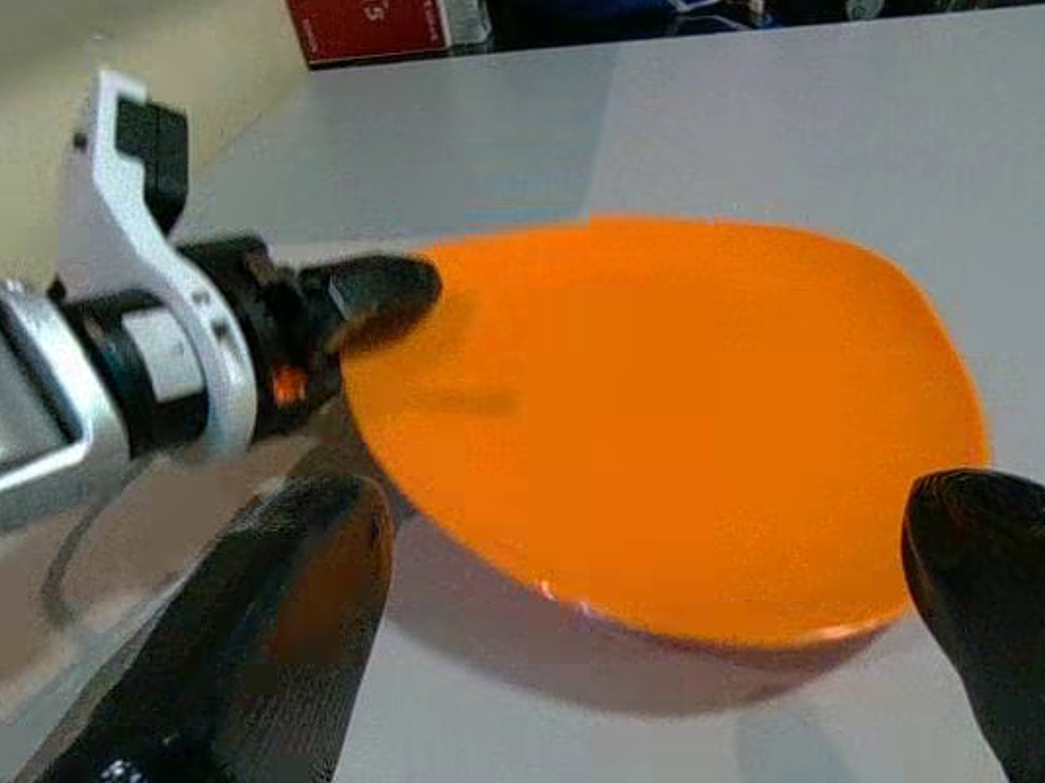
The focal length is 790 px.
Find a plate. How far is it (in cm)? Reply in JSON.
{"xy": [649, 426], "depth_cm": 26.9}
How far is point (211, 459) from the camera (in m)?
0.234
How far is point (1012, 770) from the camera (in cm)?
8.1
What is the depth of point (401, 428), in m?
0.254
